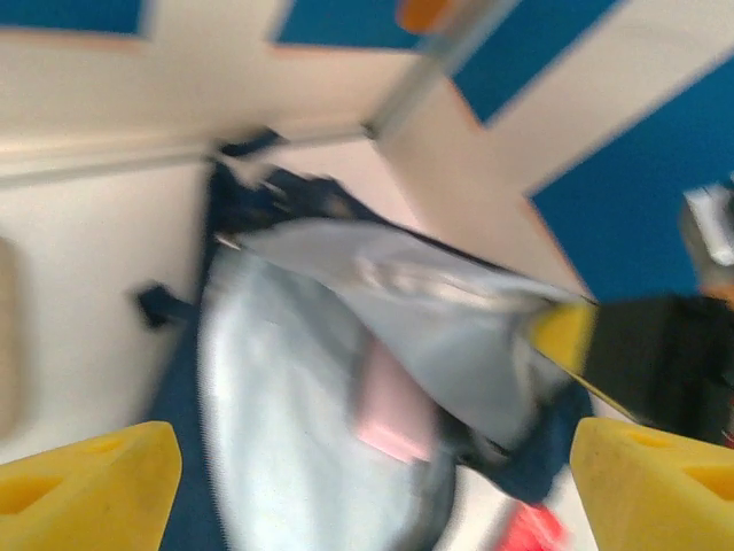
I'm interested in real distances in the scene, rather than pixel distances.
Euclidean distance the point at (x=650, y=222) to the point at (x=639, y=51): 18.8 cm
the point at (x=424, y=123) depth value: 69.0 cm
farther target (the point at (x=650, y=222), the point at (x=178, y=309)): the point at (x=650, y=222)
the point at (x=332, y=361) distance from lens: 42.9 cm
